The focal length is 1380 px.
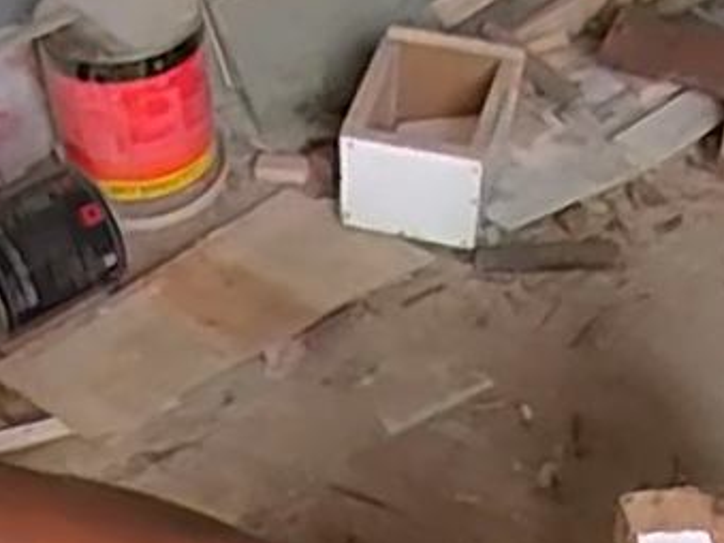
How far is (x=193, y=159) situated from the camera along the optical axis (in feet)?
4.231

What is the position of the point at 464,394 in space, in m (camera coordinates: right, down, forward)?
(0.080, 0.097, 1.083)

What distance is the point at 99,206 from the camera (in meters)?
1.132

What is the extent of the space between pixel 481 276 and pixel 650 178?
221 mm

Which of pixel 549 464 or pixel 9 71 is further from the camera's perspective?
pixel 9 71

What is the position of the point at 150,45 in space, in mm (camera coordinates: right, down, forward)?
(-188, -200, 1225)

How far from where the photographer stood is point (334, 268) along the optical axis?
119.3 cm

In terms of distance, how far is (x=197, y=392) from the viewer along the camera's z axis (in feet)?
3.557

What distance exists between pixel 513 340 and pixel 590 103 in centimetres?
35.3

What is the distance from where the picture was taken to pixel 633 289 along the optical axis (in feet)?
3.893

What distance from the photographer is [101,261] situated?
1150mm

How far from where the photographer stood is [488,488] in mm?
1003

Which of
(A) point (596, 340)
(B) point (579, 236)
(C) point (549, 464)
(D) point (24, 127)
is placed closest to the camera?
(C) point (549, 464)

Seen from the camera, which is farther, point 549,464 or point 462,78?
point 462,78

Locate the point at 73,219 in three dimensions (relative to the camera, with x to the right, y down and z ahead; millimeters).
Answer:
(-238, -43, 1133)

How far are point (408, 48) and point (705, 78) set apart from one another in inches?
13.01

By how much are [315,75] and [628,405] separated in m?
0.506

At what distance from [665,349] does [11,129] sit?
69.9 centimetres

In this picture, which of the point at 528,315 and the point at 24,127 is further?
the point at 24,127

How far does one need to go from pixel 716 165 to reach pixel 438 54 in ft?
0.956

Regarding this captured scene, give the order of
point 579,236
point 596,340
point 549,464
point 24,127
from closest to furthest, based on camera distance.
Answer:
point 549,464 < point 596,340 < point 579,236 < point 24,127

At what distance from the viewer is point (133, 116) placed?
1241mm

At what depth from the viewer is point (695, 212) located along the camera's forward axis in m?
1.274
